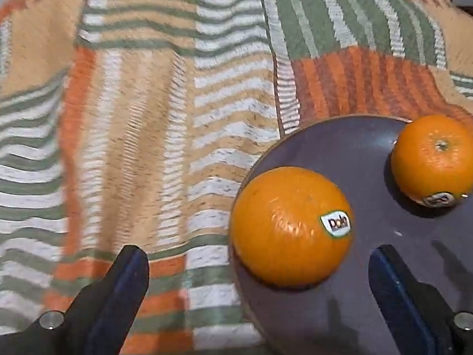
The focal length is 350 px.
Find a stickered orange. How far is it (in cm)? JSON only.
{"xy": [292, 218], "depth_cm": 16.6}
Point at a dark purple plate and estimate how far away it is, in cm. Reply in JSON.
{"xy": [329, 328], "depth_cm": 17.7}
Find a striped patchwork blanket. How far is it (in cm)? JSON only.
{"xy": [119, 101], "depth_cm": 26.1}
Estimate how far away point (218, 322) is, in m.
0.177
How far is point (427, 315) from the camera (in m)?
0.074
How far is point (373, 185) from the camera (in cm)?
23.5
